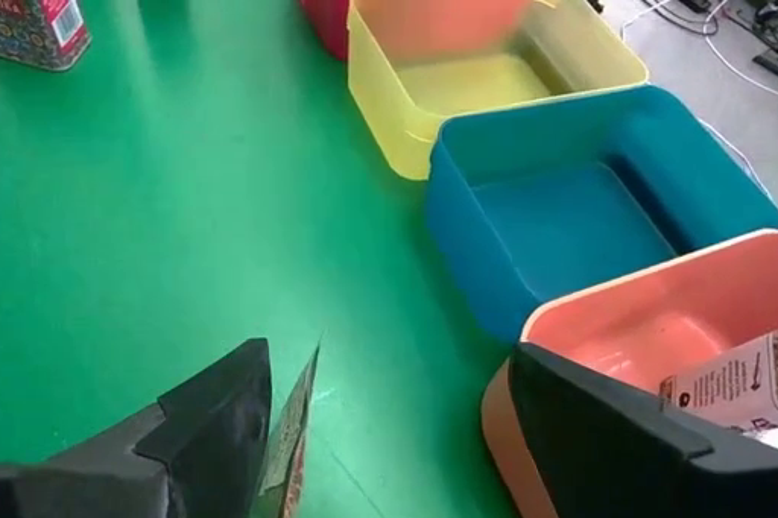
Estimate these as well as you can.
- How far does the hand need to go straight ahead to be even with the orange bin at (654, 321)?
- 7.1in ahead.
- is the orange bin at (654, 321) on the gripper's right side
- Yep.
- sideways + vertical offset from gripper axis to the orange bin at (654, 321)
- Go 7.1in right and 3.1in down.
